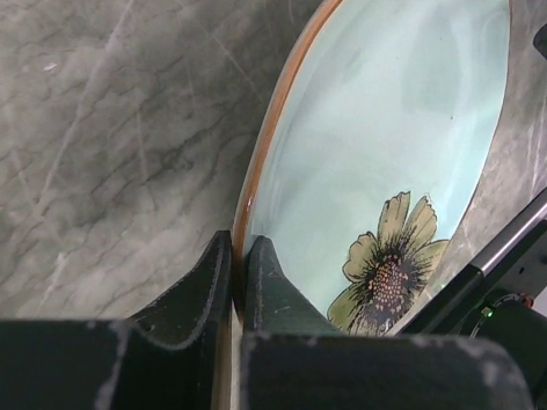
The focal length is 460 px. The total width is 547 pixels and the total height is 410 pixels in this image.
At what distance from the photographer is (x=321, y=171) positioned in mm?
187

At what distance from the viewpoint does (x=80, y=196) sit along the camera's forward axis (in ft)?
0.53

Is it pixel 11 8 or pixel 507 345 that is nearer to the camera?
pixel 11 8

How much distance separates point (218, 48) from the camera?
170mm

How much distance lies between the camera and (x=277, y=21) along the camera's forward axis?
0.18 m

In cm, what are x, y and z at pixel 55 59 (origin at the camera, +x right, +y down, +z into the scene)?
(-7.0, -4.6, 14.1)

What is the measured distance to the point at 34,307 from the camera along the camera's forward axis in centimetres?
16.7

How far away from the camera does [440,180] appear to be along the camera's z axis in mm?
244

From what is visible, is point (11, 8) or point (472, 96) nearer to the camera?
point (11, 8)

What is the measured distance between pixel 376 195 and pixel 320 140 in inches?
2.08

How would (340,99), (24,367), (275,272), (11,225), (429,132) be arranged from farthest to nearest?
(429,132), (340,99), (11,225), (275,272), (24,367)

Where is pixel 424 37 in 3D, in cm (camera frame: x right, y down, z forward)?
(6.5, -7.2, 19.3)

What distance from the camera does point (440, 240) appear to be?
259mm

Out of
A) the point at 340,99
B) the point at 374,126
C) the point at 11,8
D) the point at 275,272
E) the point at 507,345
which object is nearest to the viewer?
the point at 275,272

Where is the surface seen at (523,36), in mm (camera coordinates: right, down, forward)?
(152, -103, 273)

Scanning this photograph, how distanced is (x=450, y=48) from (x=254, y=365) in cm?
20.8

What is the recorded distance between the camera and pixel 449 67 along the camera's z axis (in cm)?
21.2

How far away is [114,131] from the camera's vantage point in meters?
0.16

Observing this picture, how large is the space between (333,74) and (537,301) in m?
0.37

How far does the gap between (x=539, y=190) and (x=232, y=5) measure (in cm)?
30.1

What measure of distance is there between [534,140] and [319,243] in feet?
0.71

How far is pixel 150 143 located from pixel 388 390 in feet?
0.50

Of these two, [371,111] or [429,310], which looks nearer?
[371,111]
